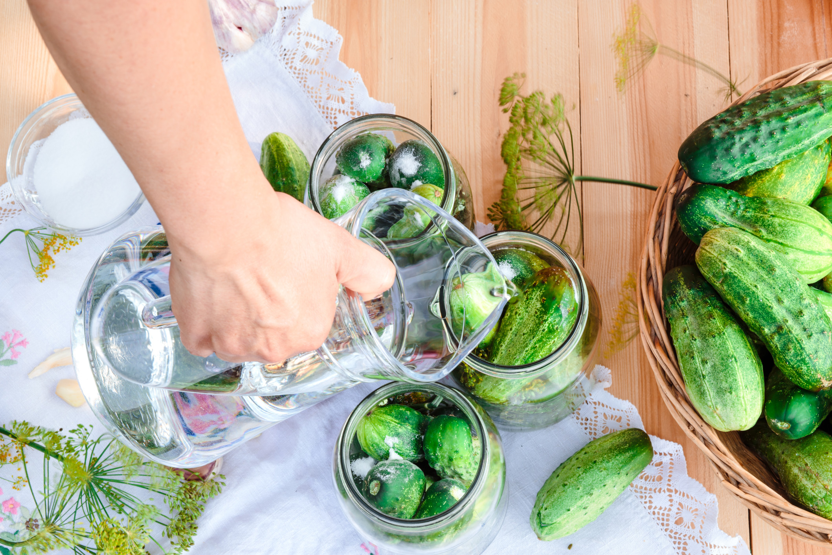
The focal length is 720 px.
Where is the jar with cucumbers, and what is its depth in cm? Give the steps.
Location: (533, 336)
Endpoints: (522, 429), (545, 238)
Apparent span = √((545 − 522)² + (429 − 238)²) = 192 px
Physical span ≈ 11.5 cm
Depth = focal length × physical span / apparent span = 720 × 11.5 / 192 = 43.1 cm
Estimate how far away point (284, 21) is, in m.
0.538
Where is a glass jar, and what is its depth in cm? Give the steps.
Location: (549, 373)
Endpoints: (521, 429), (562, 249)
Apparent span = √((562 − 521)² + (429 − 249)²) = 185 px
Physical span ≈ 11.3 cm
Depth = focal length × physical span / apparent span = 720 × 11.3 / 185 = 44.0 cm
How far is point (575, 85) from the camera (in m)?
0.535
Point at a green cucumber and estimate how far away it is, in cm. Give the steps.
Location: (711, 352)
Endpoints: (676, 269), (744, 428)
Apparent span = √((744 − 676)² + (428 − 269)²) = 173 px
Physical span ≈ 10.1 cm
Depth = focal length × physical span / apparent span = 720 × 10.1 / 173 = 42.0 cm
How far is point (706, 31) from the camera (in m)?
0.533
